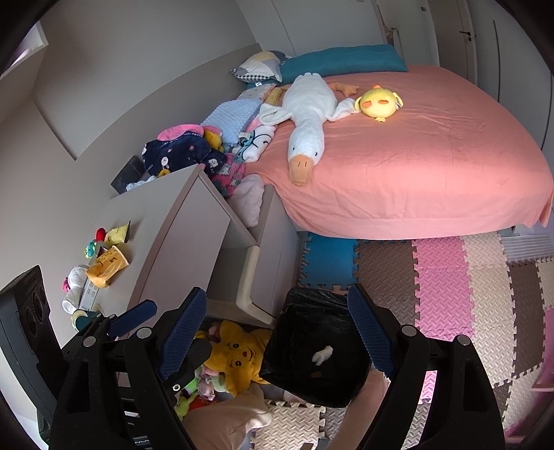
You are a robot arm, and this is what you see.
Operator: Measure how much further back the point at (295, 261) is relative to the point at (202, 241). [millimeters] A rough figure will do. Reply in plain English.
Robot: From the camera, the point at (295, 261) is more distant than the point at (202, 241) by 552 mm.
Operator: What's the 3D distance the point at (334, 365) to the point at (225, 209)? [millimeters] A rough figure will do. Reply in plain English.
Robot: The distance from the point at (334, 365) to the point at (225, 209) is 685 mm.
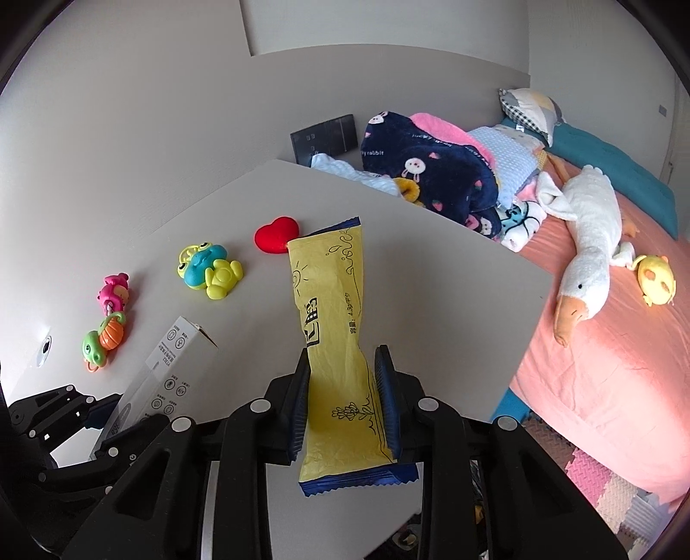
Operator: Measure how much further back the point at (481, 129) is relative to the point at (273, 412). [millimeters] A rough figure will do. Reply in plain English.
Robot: From the camera, the point at (481, 129) is more distant than the point at (273, 412) by 667 mm.
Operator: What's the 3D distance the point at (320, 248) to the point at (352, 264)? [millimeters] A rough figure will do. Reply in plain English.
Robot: The distance from the point at (320, 248) to the point at (352, 264) is 21 mm.
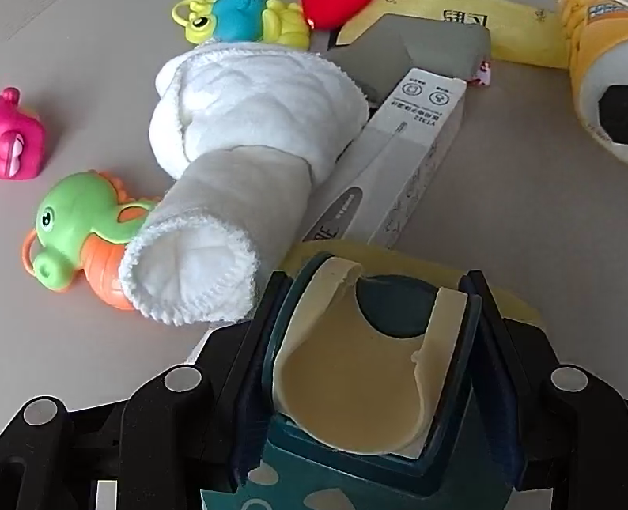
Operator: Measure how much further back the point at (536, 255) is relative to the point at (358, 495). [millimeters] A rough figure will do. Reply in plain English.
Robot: From the camera, the point at (536, 255) is more distant than the point at (358, 495) by 65 mm.
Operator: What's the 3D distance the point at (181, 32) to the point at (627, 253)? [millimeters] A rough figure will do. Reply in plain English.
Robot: The distance from the point at (181, 32) to the point at (627, 253) is 275 mm.
